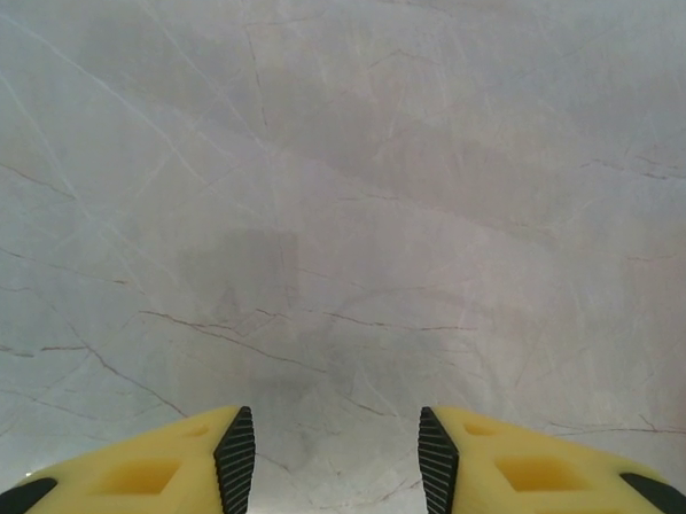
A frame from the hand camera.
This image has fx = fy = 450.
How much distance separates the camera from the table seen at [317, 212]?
approx. 12.1 cm
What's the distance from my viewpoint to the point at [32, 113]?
approx. 10.6 cm
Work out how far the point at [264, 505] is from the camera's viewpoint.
approx. 11.5 cm
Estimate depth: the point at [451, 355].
approx. 12.8 cm
